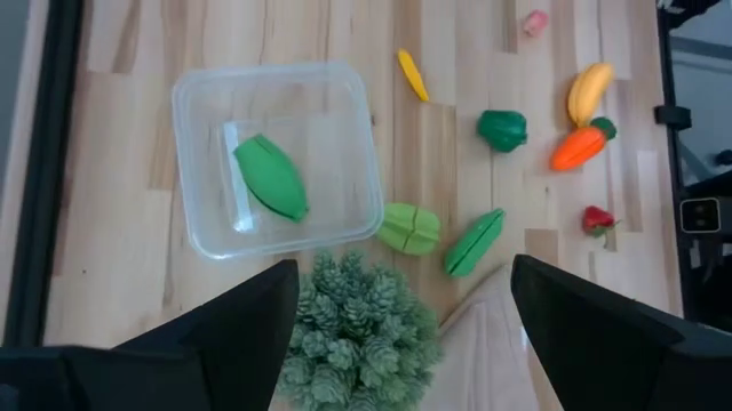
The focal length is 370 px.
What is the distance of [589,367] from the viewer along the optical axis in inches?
2.90

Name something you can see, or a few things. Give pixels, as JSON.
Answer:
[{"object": "clear tub", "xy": [196, 103]}]

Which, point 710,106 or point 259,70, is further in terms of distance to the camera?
point 710,106

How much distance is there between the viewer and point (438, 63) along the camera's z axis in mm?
452

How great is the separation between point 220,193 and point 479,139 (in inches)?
11.95

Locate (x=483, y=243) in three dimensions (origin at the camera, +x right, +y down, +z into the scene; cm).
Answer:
(12.4, 3.8, 40.4)

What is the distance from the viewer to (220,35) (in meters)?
0.399

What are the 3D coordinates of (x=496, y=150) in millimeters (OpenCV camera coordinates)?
(156, -73, 453)

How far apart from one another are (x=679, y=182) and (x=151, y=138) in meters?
0.665

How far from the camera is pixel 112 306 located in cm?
34.4

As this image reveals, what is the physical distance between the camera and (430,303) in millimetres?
411

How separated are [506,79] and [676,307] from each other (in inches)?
14.73

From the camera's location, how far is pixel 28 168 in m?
0.331

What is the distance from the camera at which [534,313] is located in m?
0.093

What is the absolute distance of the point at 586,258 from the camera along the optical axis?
1.513 feet

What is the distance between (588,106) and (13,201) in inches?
24.38

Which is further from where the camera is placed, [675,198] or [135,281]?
[675,198]

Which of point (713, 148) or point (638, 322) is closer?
point (638, 322)
